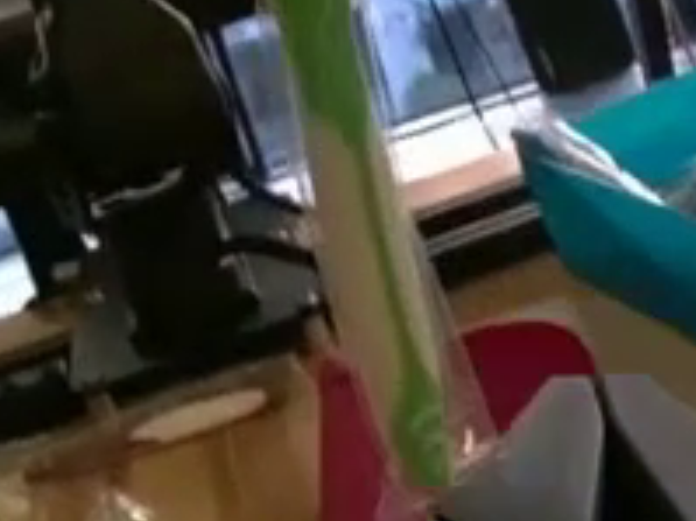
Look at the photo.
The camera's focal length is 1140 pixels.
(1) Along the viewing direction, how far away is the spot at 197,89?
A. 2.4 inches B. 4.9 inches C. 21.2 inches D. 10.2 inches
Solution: C.
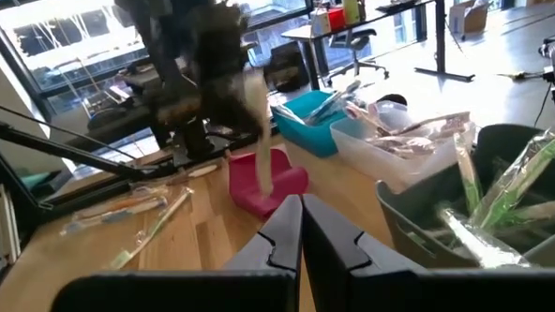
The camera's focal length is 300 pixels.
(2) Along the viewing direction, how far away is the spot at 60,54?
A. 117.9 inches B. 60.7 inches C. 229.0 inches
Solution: A.
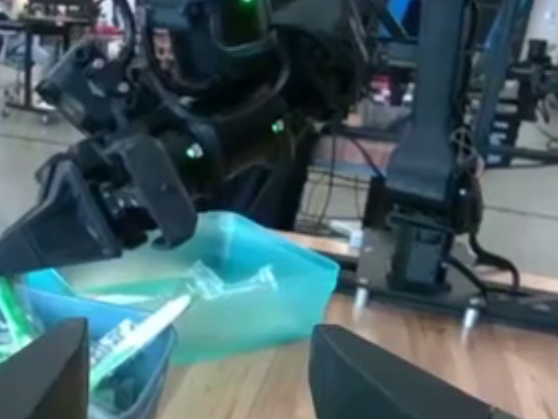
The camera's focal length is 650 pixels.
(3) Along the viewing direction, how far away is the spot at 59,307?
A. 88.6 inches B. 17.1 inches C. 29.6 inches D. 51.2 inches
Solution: B.
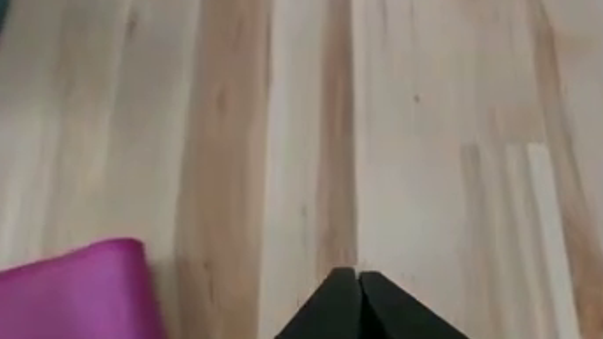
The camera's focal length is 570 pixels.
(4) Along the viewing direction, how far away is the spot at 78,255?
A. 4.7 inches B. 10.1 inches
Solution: B.
